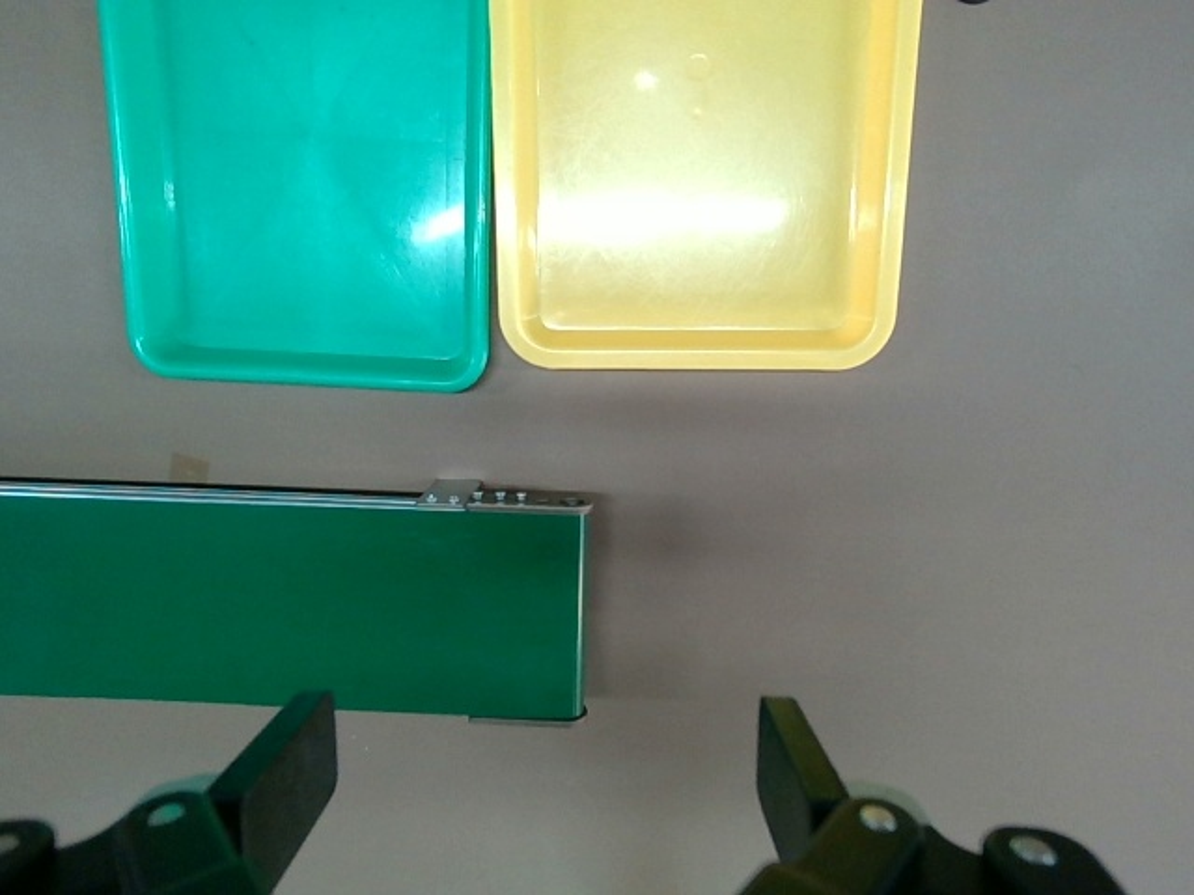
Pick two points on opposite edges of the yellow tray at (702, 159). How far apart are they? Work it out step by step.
True size ≈ 26.3 cm
Edge pixels: (497, 184), (905, 184)
Size in pixels = 905 - 497 = 408 px
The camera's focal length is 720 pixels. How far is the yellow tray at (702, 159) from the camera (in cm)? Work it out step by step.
Distance = focal length * true size / size in pixels = 720 * 26.3 / 408 = 46.4 cm
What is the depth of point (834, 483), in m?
0.527
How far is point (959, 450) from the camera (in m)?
0.519
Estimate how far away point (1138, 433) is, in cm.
51.2
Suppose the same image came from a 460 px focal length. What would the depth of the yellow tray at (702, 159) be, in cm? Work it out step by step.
Distance = focal length * true size / size in pixels = 460 * 26.3 / 408 = 29.7 cm
